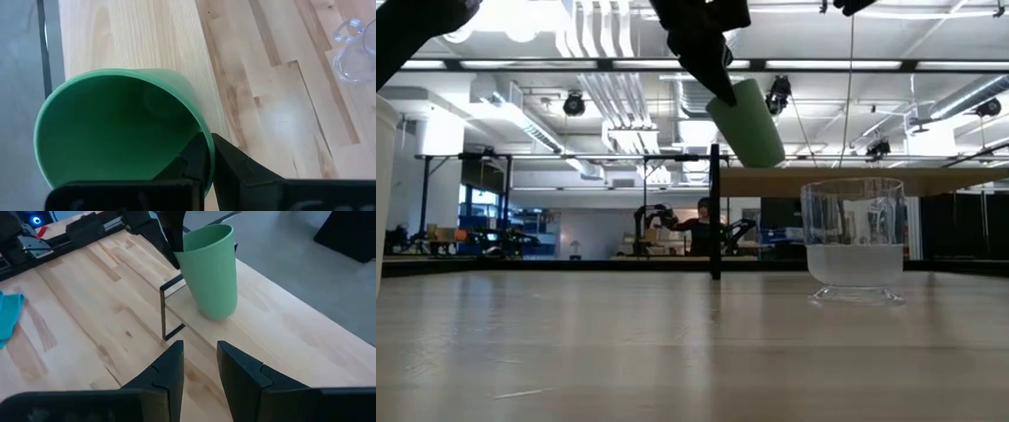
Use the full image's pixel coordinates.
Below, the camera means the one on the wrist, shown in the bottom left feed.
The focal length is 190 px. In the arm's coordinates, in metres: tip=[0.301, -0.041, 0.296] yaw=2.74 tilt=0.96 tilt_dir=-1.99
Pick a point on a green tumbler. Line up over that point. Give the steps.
Green tumbler: pixel (208, 270)
Spot straight below the gripper: (186, 417)
Offset right in the image ≈ 0.018 m
Offset up in the image ≈ 0.138 m
Image right, in the arm's axes = (cos(yaw), sin(yaw)) = (cos(2.74), sin(2.74)) = (-0.920, 0.391)
Image up, in the arm's axes = (-sin(yaw), cos(yaw)) = (-0.391, -0.920)
Move = offset right * image right + offset up * image up = 0.018 * (-0.920, 0.391) + 0.138 * (-0.391, -0.920) = (-0.071, -0.120) m
New position = tip + move = (0.301, -0.041) + (-0.071, -0.120) = (0.230, -0.161) m
Distance to move = sqrt((-0.071)^2 + (-0.120)^2) = 0.139 m
Lined up to begin with (within 0.02 m)? 0.139 >= 0.02, so no
